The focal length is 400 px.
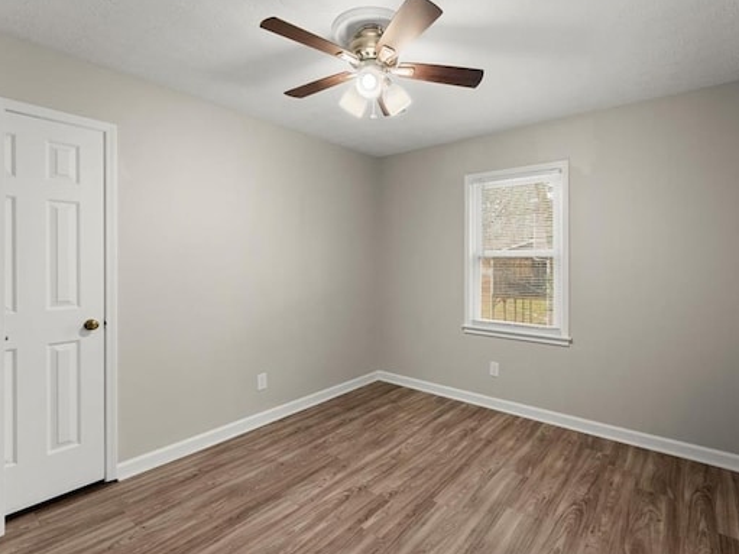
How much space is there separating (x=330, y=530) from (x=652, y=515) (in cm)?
171

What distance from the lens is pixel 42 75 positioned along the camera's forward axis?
2.35m

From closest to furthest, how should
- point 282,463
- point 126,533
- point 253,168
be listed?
point 126,533 → point 282,463 → point 253,168

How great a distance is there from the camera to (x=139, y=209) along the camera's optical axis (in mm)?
2726

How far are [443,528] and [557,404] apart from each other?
5.54ft

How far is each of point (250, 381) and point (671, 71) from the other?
145 inches

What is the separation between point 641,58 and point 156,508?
12.3 feet

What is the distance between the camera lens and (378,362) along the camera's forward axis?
15.1ft

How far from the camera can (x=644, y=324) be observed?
282cm

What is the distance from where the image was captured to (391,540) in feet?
6.67

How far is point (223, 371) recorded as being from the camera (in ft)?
10.5

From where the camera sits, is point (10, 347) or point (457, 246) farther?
point (457, 246)

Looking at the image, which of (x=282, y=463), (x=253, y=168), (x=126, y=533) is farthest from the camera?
(x=253, y=168)

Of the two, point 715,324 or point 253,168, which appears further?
point 253,168

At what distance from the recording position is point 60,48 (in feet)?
7.74

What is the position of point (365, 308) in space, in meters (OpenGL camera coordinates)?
(-0.03, -0.34, -4.43)

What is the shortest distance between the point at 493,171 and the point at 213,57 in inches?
94.6

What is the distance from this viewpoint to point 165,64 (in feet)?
8.19

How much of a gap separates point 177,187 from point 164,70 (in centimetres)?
74

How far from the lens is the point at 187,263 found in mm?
2968

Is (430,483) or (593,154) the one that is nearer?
(430,483)

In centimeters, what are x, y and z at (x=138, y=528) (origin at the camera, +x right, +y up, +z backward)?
(-117, -129, -220)

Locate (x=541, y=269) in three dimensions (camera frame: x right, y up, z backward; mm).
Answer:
(1516, 65, -3415)
